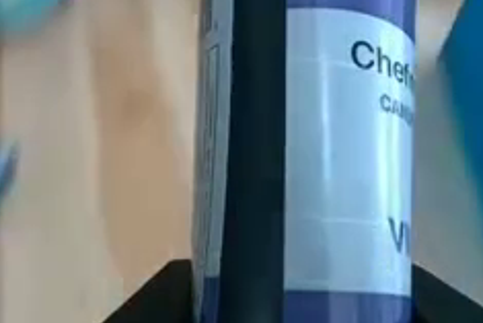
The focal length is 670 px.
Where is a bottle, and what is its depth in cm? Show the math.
Location: (299, 126)
Endpoints: (197, 140), (412, 142)
Apparent span = sqrt((412 - 197)^2 + (142 - 140)^2) = 215 px
True span: about 2.9 cm
Depth = focal length * true span / apparent span = 670 * 2.9 / 215 = 9.0 cm
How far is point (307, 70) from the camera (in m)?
0.084
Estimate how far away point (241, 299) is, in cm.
8.0
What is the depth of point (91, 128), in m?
0.328
